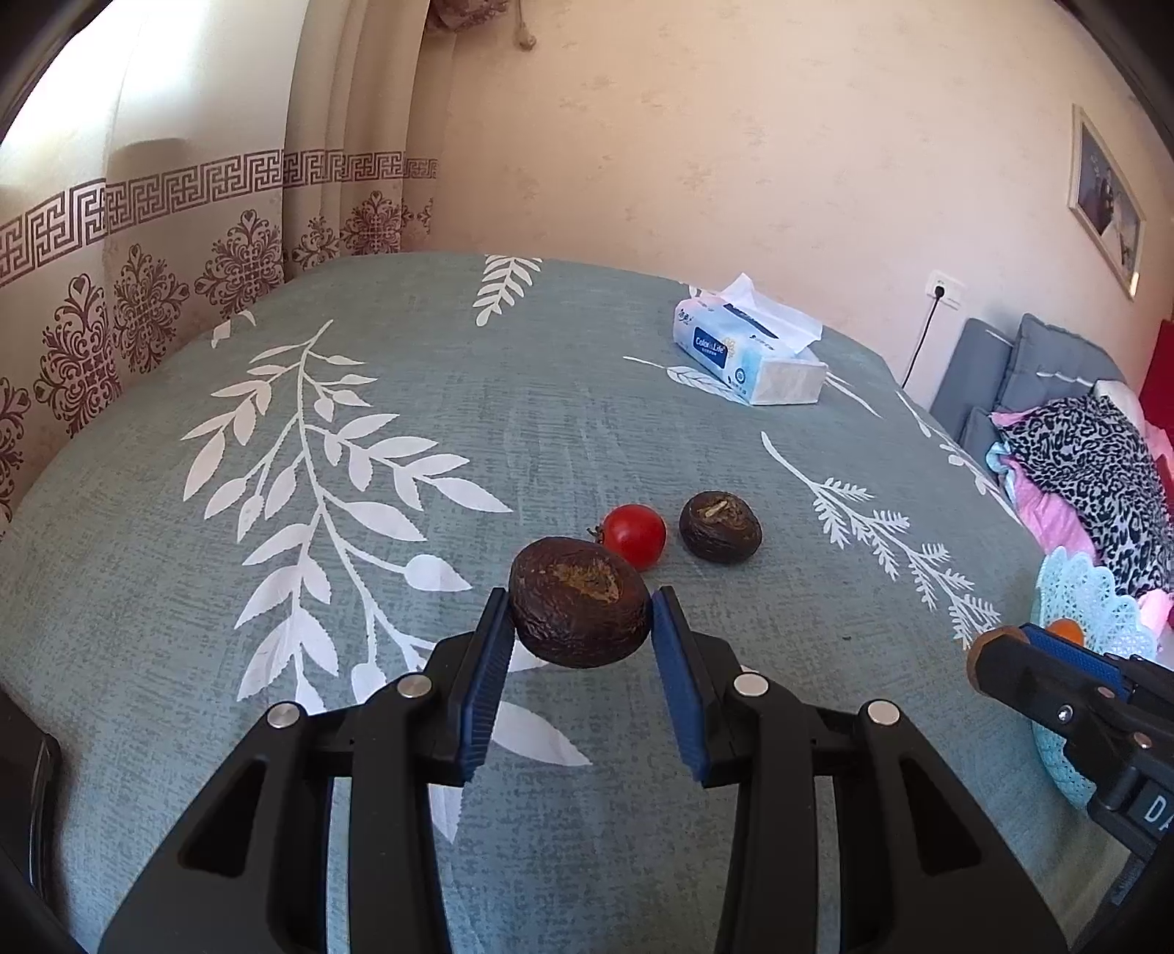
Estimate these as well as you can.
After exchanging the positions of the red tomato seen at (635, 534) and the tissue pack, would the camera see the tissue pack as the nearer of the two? yes
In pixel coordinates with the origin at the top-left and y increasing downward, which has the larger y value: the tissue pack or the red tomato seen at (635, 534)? the red tomato
